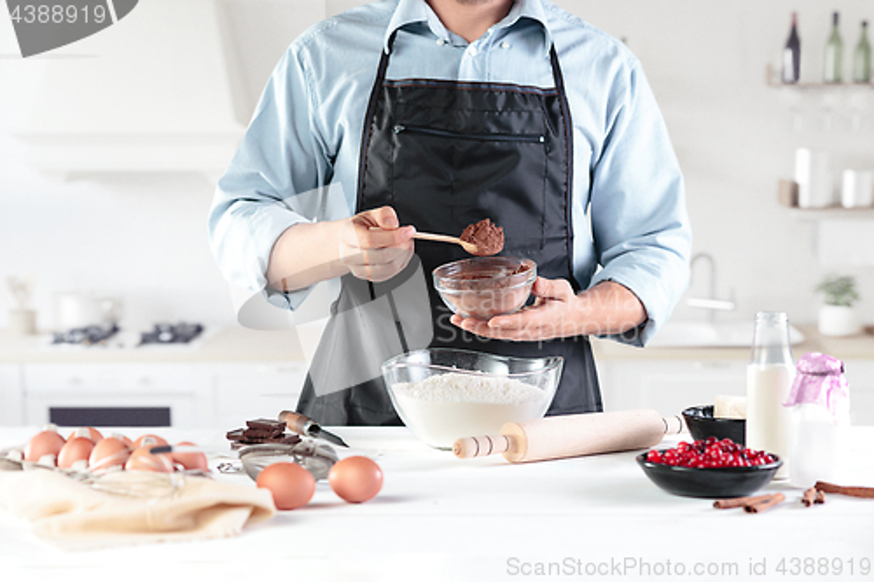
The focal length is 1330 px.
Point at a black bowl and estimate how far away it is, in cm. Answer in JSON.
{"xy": [710, 478], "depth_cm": 145.7}
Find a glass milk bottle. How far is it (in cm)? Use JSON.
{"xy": [769, 387], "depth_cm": 154.5}
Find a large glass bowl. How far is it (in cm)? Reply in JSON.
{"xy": [467, 392], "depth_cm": 168.3}
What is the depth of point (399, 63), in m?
1.989
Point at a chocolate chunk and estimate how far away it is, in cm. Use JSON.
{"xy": [264, 441], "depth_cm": 165.6}
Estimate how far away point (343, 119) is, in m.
1.988
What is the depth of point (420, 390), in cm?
169.9
